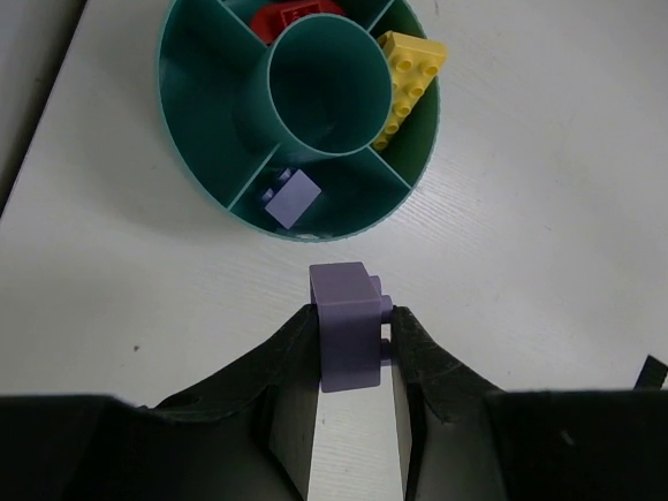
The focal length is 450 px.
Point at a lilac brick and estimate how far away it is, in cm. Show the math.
Location: (346, 324)
Edge pixels: (346, 263), (361, 387)
Apparent size = sqrt((361 - 346)^2 + (387 - 263)^2) = 125 px
True size ≈ 4.4 cm
Distance from the camera = focal length * true size / apparent size = 450 * 4.4 / 125 = 15.8 cm
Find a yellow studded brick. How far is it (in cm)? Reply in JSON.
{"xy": [409, 82], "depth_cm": 24.6}
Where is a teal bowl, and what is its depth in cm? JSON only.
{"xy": [198, 122], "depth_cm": 27.0}
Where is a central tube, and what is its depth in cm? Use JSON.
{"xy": [328, 82], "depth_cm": 26.6}
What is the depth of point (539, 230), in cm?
43.3
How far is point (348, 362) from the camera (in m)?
0.148
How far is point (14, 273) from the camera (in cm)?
26.1
